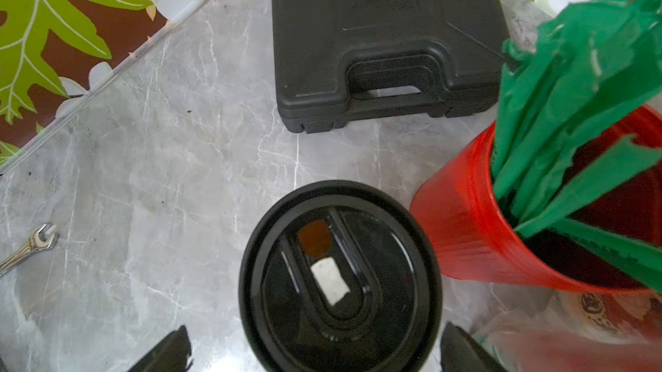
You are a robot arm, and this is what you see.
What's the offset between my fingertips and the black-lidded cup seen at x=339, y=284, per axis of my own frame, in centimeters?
1.2 cm right / 0.6 cm up / 2.1 cm forward
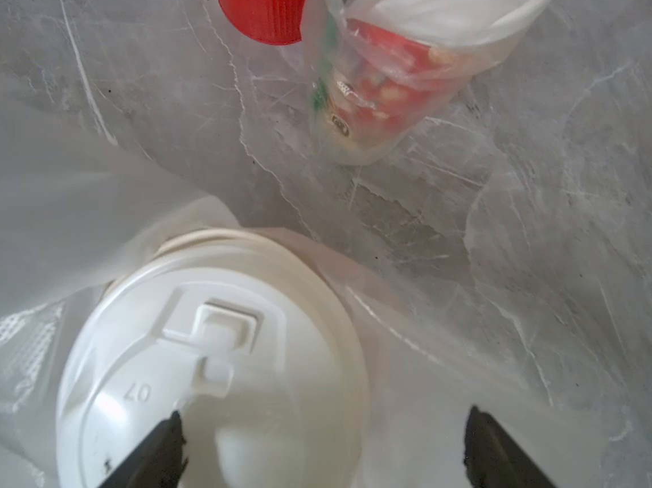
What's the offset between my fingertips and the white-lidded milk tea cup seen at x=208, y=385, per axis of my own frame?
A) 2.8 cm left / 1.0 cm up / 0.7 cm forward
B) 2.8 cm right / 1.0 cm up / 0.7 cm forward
A
